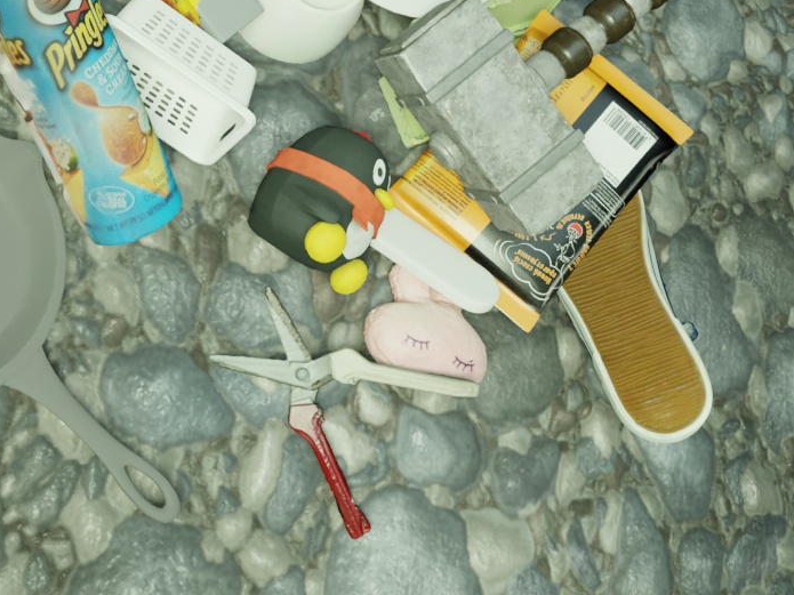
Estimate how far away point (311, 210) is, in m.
0.727
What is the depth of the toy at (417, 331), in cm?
82.0
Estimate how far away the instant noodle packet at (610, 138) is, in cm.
86.1
